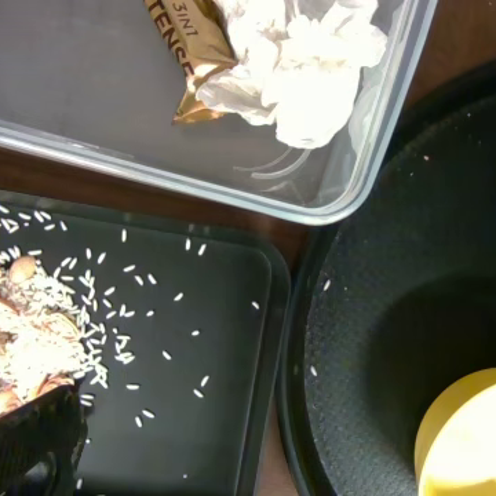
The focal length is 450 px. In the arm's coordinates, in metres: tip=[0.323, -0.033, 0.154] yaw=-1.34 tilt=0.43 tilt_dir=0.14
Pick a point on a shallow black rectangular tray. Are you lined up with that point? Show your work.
Shallow black rectangular tray: pixel (192, 453)
Going straight down, the gripper lands at: (291, 302)
Offset right in the image ≈ -0.057 m
Offset up in the image ≈ -0.089 m
Image right, in the arm's axes = (cos(yaw), sin(yaw)) = (cos(-1.34), sin(-1.34)) = (0.229, -0.973)
Image up, in the arm's axes = (-sin(yaw), cos(yaw)) = (0.973, 0.229)
Move = offset right × image right + offset up × image up = -0.057 × (0.229, -0.973) + (-0.089) × (0.973, 0.229) = (-0.100, 0.035) m
Goal = tip + move = (0.323, -0.033) + (-0.100, 0.035) = (0.223, 0.002) m
Length of the move = √((-0.100)² + 0.035²) = 0.106 m
Lined up (within 0.02 m)? 0.106 ≥ 0.02, so no
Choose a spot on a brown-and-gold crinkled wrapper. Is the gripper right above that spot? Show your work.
Brown-and-gold crinkled wrapper: pixel (201, 47)
Going straight down, the gripper lands at: (291, 302)
Offset right in the image ≈ -0.045 m
Offset up in the image ≈ 0.127 m
Image right, in the arm's axes = (cos(yaw), sin(yaw)) = (cos(-1.34), sin(-1.34)) = (0.229, -0.973)
Image up, in the arm's axes = (-sin(yaw), cos(yaw)) = (0.973, 0.229)
Move = offset right × image right + offset up × image up = -0.045 × (0.229, -0.973) + 0.127 × (0.973, 0.229) = (0.113, 0.073) m
Goal = tip + move = (0.323, -0.033) + (0.113, 0.073) = (0.436, 0.040) m
Length of the move = √(0.113² + 0.073²) = 0.135 m
Lined up (within 0.02 m)? 0.135 ≥ 0.02, so no
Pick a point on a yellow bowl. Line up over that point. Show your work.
Yellow bowl: pixel (467, 448)
Going straight down, the gripper lands at: (291, 302)
Offset right in the image ≈ 0.104 m
Offset up in the image ≈ -0.086 m
Image right, in the arm's axes = (cos(yaw), sin(yaw)) = (cos(-1.34), sin(-1.34)) = (0.229, -0.973)
Image up, in the arm's axes = (-sin(yaw), cos(yaw)) = (0.973, 0.229)
Move = offset right × image right + offset up × image up = 0.104 × (0.229, -0.973) + (-0.086) × (0.973, 0.229) = (-0.060, -0.121) m
Goal = tip + move = (0.323, -0.033) + (-0.060, -0.121) = (0.263, -0.154) m
Length of the move = √((-0.060)² + (-0.121)²) = 0.135 m
Already lined up (within 0.02 m)? 0.135 ≥ 0.02, so no
